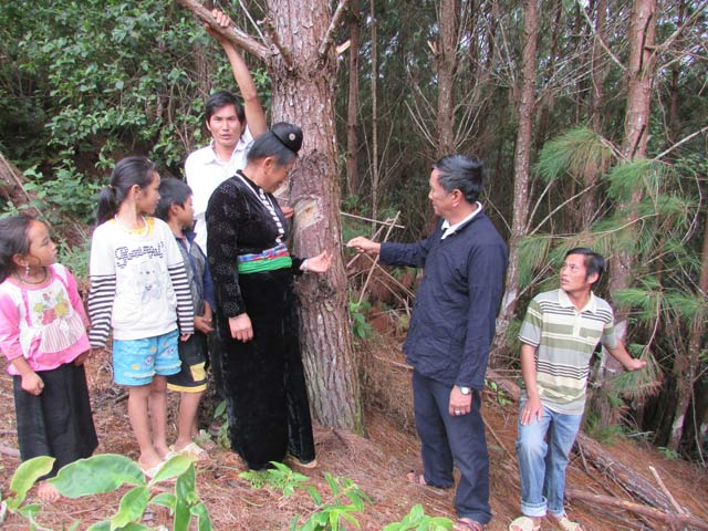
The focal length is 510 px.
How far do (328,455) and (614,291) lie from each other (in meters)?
2.68

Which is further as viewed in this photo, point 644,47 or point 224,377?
point 644,47

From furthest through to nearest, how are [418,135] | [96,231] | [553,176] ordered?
[418,135]
[553,176]
[96,231]

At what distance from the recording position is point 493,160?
8.98m

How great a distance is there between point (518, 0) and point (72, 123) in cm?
598

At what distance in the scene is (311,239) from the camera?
2.91 metres

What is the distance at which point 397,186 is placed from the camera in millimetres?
9180

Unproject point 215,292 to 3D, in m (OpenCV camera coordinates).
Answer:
(-0.67, 0.13, 2.46)

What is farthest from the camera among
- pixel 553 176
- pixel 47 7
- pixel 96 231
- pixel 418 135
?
pixel 418 135

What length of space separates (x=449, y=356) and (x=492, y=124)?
6.68 meters

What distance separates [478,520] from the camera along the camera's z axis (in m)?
2.68

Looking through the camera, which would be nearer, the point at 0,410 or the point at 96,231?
the point at 96,231

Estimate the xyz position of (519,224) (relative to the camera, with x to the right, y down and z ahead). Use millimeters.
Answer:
(1734, -435, 5379)

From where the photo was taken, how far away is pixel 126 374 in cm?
240

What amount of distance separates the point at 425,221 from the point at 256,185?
6230 millimetres

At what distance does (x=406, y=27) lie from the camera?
342 inches

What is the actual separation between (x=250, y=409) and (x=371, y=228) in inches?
145

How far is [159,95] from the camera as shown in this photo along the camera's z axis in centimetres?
530

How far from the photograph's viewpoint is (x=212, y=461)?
2648 mm

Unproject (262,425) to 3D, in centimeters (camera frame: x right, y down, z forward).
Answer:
(-46, 80, 258)

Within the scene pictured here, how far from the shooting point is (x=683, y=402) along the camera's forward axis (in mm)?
5730

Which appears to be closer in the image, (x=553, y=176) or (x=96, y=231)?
(x=96, y=231)

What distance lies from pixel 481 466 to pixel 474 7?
21.3ft
